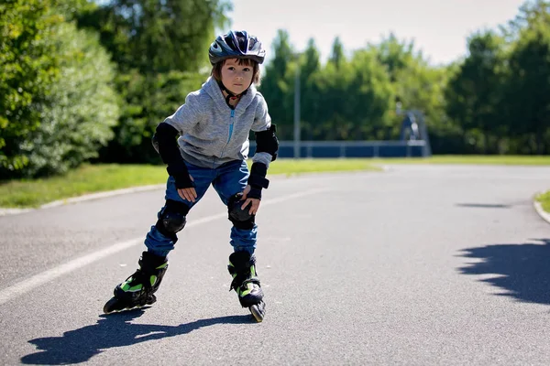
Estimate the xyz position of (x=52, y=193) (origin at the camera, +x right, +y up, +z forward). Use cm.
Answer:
(-388, -18, 1427)

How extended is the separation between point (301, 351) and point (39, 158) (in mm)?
14197

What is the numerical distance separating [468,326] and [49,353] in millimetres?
2343

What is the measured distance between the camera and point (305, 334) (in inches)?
176

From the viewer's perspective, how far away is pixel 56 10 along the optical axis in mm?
18703

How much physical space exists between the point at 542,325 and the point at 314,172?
22.7m

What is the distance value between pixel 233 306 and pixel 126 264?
2.01 metres

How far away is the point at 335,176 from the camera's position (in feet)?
85.4

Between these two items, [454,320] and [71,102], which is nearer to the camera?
[454,320]

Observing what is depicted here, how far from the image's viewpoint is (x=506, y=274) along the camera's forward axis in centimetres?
673

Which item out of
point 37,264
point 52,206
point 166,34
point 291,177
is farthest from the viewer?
point 166,34

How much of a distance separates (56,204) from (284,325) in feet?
30.5

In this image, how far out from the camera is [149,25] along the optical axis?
104 feet

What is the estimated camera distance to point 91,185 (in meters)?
16.3

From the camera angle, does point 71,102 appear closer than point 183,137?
No

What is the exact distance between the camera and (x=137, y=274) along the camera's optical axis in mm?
4969

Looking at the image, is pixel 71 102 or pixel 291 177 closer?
pixel 71 102

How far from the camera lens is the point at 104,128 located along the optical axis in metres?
20.4

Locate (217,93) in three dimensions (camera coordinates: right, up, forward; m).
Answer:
(-0.34, 0.52, 4.80)

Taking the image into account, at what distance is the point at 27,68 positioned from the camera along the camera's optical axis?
1364cm

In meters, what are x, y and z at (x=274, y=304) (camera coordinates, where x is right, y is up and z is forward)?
(0.00, -0.79, 5.32)

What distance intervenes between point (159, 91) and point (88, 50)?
22.1ft

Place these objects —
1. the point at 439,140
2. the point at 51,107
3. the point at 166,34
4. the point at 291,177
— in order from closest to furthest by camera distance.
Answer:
the point at 51,107
the point at 291,177
the point at 166,34
the point at 439,140
